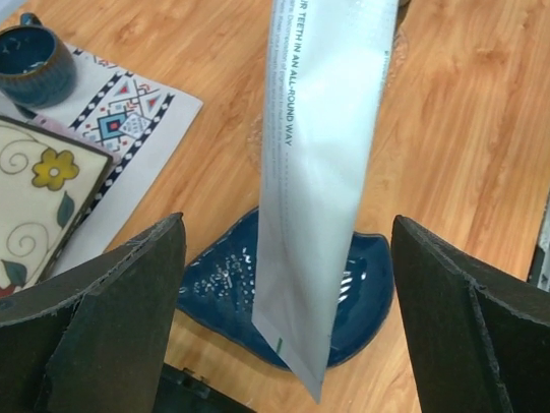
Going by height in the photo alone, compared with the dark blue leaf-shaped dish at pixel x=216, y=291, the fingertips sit higher.
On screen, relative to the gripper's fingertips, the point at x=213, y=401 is lower.
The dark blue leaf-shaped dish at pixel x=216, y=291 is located 0.28 meters from the end effector's fingertips.
